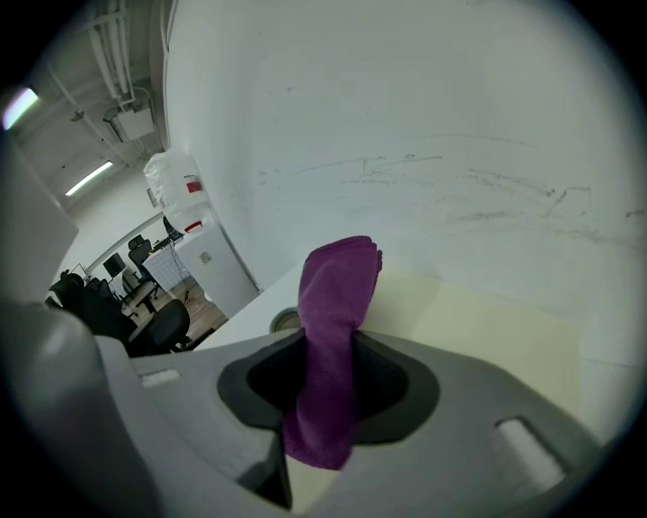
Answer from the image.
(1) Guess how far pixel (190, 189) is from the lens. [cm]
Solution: 66 centimetres.
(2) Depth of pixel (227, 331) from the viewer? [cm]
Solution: 24 centimetres.
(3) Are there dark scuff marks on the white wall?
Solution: Yes, there are.
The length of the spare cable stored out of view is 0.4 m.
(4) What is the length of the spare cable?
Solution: 0.4 m
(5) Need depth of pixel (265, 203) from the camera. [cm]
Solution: 30 centimetres.
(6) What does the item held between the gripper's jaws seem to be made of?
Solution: It seems to be made of soft fabric.
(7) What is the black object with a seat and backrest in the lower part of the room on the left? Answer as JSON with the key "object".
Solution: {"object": "office chair"}
